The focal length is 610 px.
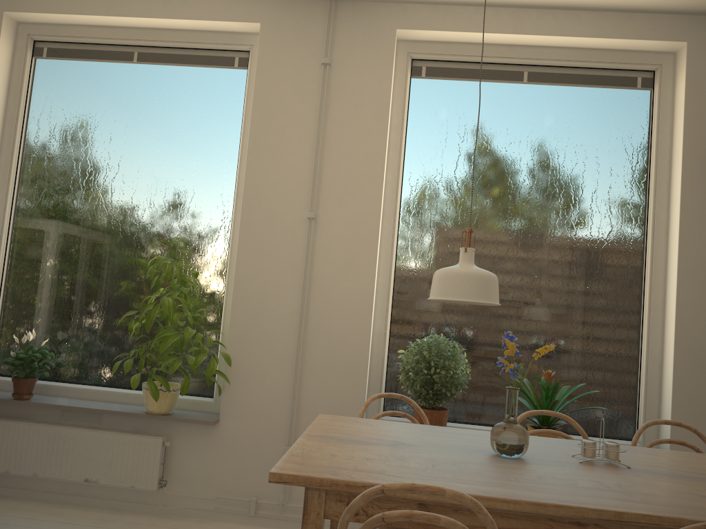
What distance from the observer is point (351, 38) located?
342cm

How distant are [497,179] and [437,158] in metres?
0.36

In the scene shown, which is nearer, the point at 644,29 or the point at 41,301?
the point at 644,29

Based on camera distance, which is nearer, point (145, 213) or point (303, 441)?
point (303, 441)

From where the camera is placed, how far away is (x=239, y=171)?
356 cm

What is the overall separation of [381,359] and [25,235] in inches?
88.7

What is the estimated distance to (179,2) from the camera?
11.6 ft

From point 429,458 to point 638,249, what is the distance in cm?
216

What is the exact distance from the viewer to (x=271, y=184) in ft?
11.1

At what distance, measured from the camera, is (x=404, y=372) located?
3.26 metres

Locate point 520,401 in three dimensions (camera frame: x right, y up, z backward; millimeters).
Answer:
(893, -752, -3252)

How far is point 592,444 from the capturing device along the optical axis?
192 cm

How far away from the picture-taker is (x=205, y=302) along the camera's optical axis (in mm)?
3534

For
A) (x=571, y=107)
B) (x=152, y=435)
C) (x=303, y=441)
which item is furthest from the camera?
(x=571, y=107)

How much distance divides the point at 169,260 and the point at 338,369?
1115 millimetres

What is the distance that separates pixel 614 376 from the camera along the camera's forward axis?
10.8 feet

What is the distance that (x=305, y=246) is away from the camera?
3317mm

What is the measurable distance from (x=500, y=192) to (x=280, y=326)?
4.72ft

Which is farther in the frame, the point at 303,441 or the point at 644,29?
the point at 644,29

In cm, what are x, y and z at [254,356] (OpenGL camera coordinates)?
(-53, -52, -331)

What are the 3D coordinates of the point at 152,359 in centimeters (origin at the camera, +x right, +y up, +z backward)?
(-116, -58, -353)

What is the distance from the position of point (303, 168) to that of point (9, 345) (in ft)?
6.69

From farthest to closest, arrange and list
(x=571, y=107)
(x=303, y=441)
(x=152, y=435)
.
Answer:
(x=571, y=107) > (x=152, y=435) > (x=303, y=441)
